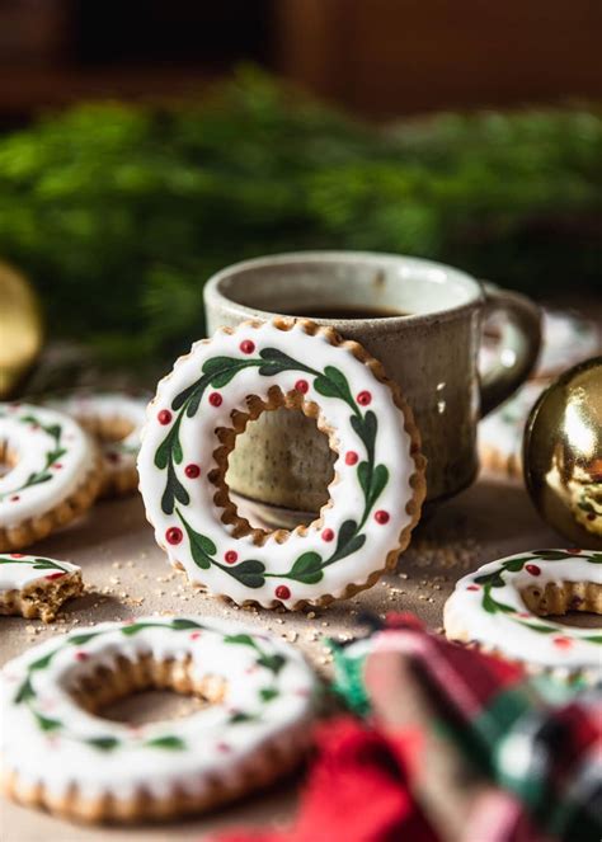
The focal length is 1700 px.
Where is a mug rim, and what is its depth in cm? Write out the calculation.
Position in the image: (343, 257)
Edge pixels: (206, 282), (483, 290)
Size in the image = √((483 − 206)² + (290 − 282)²) = 277 px
True size ≈ 8.3 cm
Depth = focal length × true size / size in the image = 1700 × 8.3 / 277 = 50.9 cm
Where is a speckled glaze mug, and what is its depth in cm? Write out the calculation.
Position in the image: (395, 340)
Edge pixels: (238, 440), (537, 315)
Size in the image = √((537 − 238)² + (440 − 315)²) = 324 px
True size ≈ 9.4 cm
Depth = focal length × true size / size in the image = 1700 × 9.4 / 324 = 49.3 cm
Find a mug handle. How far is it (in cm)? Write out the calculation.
Position in the image: (509, 346)
Edge pixels: (488, 413), (517, 292)
Size in the image = √((517 − 488)² + (413 − 292)²) = 124 px
True size ≈ 3.9 cm
Depth = focal length × true size / size in the image = 1700 × 3.9 / 124 = 53.5 cm
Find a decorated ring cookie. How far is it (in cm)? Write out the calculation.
Position in the image: (210, 438)
Edge pixels: (192, 349), (372, 583)
Size in the image = √((372 − 192)² + (583 − 349)²) = 295 px
True size ≈ 8.0 cm
Depth = focal length × true size / size in the image = 1700 × 8.0 / 295 = 46.1 cm
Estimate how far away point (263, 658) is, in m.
0.419
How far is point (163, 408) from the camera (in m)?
0.464
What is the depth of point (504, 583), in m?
0.453
